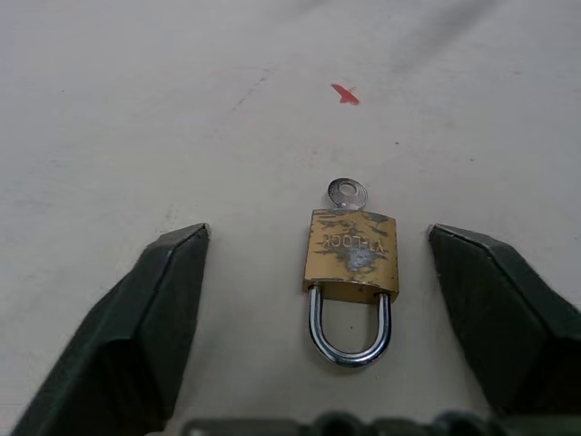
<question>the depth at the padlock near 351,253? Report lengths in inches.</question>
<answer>around 3.6 in</answer>
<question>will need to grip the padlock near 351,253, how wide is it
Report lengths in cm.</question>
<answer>around 2.3 cm</answer>
